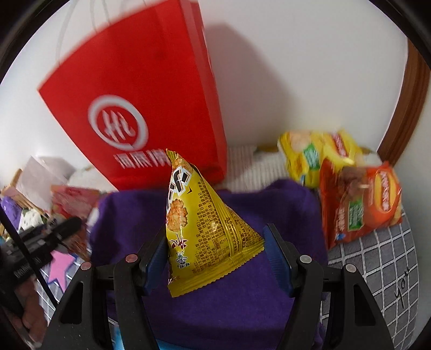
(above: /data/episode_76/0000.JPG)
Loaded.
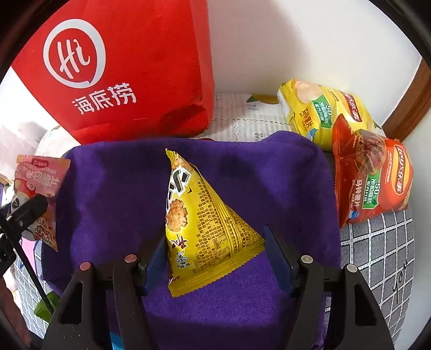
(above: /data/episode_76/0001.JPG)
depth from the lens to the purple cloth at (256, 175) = 16.7 centimetres
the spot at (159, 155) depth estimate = 16.8 centimetres
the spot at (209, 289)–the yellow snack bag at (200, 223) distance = 9.2 centimetres
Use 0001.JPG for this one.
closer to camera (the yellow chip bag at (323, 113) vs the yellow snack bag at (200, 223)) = The yellow snack bag
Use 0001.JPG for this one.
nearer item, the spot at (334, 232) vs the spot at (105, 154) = The spot at (334, 232)
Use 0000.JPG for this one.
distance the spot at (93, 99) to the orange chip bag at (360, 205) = 35.7 centimetres
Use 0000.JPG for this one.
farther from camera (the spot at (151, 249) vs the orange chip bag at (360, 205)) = The orange chip bag at (360, 205)
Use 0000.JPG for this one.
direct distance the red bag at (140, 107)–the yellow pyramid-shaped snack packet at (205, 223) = 13.8 centimetres
